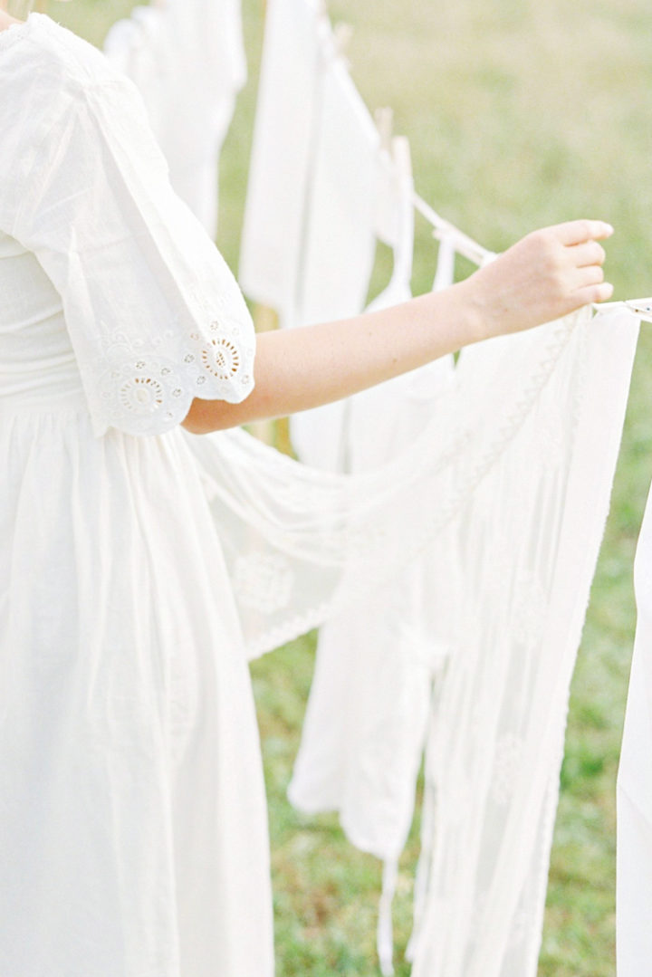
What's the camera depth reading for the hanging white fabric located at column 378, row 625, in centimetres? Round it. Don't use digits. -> one hundred seventy-eight centimetres
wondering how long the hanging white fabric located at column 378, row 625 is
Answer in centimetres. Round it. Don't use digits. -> seventy-two centimetres
